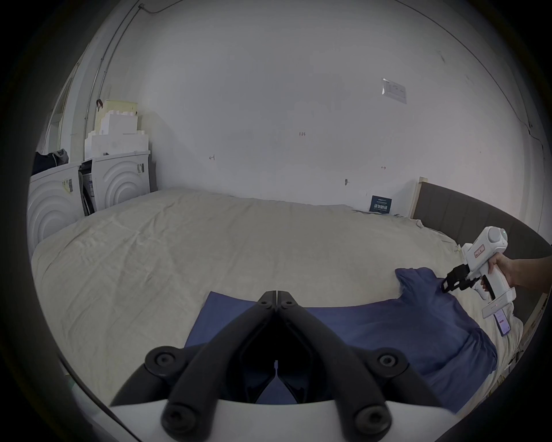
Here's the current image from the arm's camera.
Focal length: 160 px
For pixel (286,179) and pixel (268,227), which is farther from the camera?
pixel (286,179)
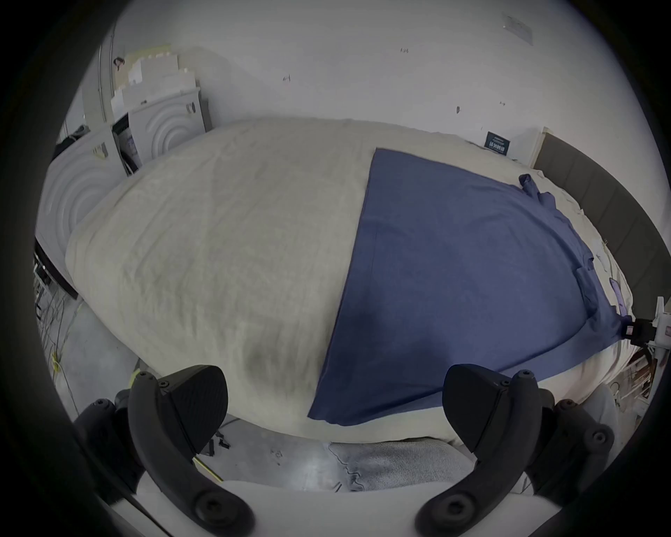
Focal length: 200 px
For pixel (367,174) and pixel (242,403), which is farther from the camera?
pixel (367,174)
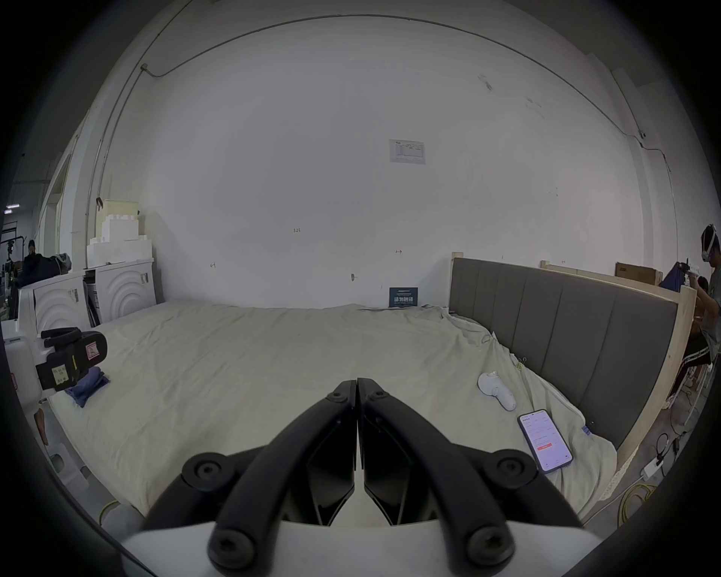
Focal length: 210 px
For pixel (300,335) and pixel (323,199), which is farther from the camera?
pixel (323,199)
